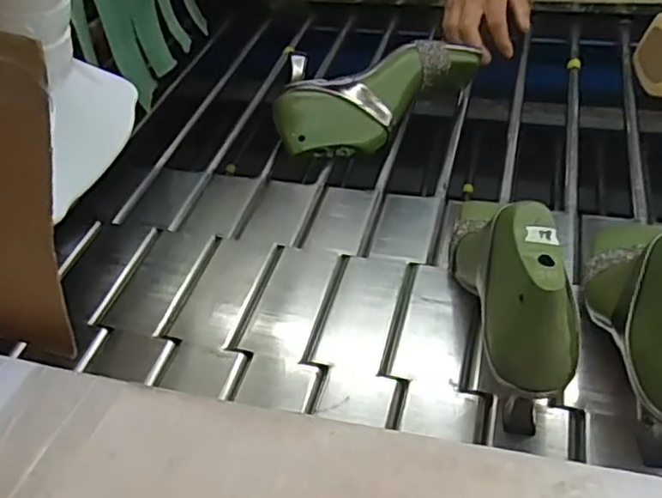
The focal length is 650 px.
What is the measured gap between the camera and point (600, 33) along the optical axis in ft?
2.96

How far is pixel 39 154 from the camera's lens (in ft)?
1.32

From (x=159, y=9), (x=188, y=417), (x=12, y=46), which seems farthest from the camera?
(x=159, y=9)

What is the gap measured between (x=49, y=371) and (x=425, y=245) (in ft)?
1.10

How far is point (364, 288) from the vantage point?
574 mm

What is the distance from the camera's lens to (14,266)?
44.6cm

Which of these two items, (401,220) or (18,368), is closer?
(18,368)

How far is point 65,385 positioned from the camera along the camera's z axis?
448 mm

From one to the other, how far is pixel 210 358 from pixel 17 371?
142mm

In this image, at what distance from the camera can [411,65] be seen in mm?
713

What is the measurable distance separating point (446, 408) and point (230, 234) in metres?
0.28

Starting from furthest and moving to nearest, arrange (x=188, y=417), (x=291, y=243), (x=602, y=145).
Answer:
(x=602, y=145) > (x=291, y=243) > (x=188, y=417)

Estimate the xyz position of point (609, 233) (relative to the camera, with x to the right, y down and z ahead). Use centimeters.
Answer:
(24.7, -1.3, 57.3)

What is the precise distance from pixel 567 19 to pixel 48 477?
849 mm

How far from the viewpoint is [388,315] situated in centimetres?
54.8

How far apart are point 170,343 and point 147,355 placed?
0.071 ft

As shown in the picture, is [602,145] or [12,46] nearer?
[12,46]

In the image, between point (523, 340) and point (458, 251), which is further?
point (458, 251)

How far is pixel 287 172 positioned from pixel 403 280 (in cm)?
20.2

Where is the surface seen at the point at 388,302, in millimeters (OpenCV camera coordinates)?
(49, 46, 559)

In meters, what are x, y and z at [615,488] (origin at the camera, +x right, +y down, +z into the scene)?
(0.163, 0.138, 0.371)

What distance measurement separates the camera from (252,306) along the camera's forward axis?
1.861ft

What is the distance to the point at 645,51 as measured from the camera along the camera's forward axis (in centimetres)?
77.8
